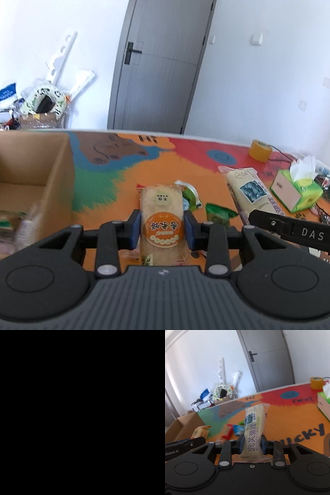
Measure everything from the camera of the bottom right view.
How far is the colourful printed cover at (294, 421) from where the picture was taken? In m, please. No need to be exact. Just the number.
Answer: 0.26
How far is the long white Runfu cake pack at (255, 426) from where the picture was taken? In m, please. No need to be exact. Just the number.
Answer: 0.13
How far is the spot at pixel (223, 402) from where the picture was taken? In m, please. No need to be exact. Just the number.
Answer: 1.78
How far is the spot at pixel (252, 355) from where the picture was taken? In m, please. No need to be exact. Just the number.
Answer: 1.58
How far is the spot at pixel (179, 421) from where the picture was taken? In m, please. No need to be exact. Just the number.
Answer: 0.37
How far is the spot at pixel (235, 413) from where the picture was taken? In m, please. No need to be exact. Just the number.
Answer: 0.43
